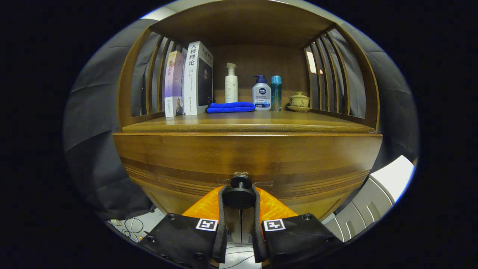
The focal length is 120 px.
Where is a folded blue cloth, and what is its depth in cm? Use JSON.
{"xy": [230, 107], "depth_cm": 32.3}
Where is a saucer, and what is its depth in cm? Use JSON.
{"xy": [298, 108], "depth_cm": 37.9}
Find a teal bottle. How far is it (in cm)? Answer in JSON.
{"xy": [276, 92], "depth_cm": 37.0}
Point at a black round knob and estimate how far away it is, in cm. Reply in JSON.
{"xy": [239, 194], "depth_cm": 11.7}
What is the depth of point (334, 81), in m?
0.237
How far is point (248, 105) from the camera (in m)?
0.328
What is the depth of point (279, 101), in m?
0.382
